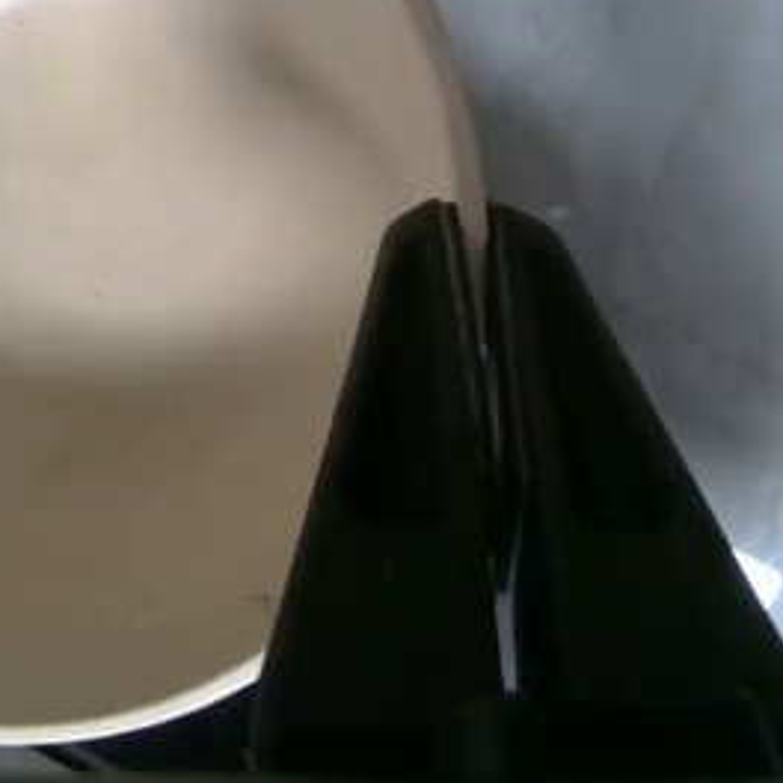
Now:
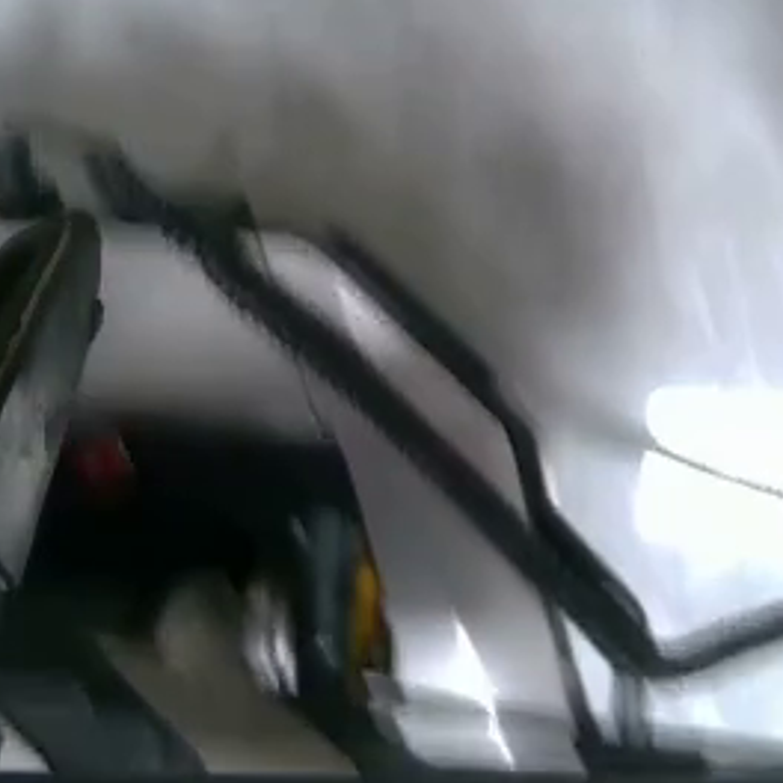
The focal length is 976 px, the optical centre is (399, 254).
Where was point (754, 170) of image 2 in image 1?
out of view
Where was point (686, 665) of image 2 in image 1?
out of view
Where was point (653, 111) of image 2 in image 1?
out of view
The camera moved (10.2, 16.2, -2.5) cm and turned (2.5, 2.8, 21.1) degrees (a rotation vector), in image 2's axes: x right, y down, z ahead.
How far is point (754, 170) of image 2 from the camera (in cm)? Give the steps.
Same point in image 1: out of view, so can't triangulate
Depth by eye ≈ 66.6 cm
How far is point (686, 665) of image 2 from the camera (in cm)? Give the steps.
Same point in image 1: out of view, so can't triangulate
Depth by eye ≈ 71.9 cm
